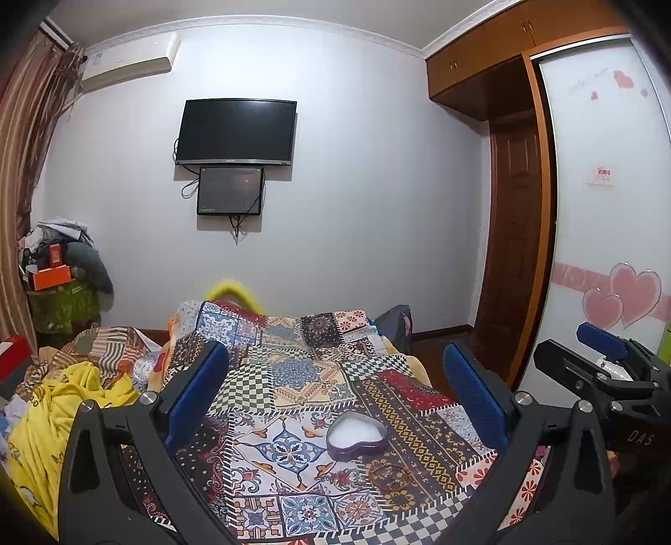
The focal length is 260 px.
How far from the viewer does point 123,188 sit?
1.19m

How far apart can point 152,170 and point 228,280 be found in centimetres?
90.1

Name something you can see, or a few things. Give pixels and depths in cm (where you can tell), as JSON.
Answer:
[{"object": "black television", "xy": [236, 132], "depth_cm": 130.6}, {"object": "patchwork quilt", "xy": [294, 377], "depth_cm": 53.8}, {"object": "yellow garment", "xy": [50, 419]}, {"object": "striped cloth", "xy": [105, 344]}, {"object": "orange box", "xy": [51, 278]}, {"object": "air conditioner", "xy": [130, 65]}]

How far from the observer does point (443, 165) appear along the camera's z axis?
184.1cm

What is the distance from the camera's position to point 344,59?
1.45 meters

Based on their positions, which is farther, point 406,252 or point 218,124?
point 406,252

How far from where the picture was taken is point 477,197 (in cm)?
200.4

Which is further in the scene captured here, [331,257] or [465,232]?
[465,232]

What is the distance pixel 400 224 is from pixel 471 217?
0.76 m

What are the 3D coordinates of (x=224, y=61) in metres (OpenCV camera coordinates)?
(-0.775, -1.435, 1.211)

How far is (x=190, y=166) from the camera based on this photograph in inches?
52.12

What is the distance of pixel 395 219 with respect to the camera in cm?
179.9

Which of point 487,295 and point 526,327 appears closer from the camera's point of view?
point 526,327

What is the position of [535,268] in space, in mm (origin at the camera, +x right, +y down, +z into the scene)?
(1488, -16, 1514)

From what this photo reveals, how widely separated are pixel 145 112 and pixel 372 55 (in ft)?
5.65

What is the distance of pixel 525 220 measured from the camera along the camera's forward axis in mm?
1596

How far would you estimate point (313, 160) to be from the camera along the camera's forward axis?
1551 millimetres

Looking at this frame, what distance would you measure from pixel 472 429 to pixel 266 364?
49.1 cm
